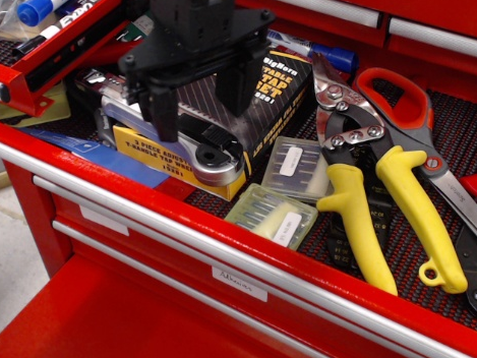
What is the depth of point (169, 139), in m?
0.378
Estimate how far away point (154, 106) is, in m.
0.347
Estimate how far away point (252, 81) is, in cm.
38.5
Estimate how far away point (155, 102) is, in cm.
34.5
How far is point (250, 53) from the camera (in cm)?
37.0
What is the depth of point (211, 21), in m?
0.329
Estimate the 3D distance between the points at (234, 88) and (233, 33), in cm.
5.0
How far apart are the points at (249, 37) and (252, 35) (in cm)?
0.3
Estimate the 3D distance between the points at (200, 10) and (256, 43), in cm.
6.2
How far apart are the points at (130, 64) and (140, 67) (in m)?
0.006
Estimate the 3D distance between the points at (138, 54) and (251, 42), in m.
0.072
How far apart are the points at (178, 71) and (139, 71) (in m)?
0.031
